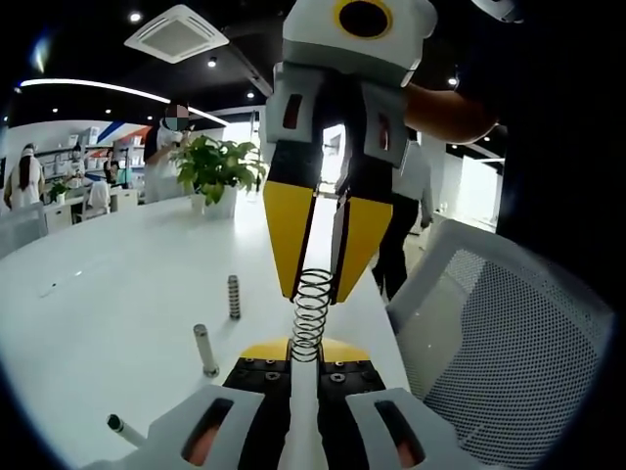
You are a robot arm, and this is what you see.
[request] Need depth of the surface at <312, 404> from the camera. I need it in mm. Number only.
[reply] 137
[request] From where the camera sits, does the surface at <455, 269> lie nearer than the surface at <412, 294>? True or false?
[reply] True.
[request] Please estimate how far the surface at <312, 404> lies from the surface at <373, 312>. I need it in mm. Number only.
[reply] 175
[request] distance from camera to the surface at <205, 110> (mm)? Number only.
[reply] 3990
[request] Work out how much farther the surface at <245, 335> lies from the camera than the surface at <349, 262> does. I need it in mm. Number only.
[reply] 129
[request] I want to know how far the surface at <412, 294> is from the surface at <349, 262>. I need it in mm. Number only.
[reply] 239
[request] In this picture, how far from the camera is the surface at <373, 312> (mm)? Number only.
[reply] 281
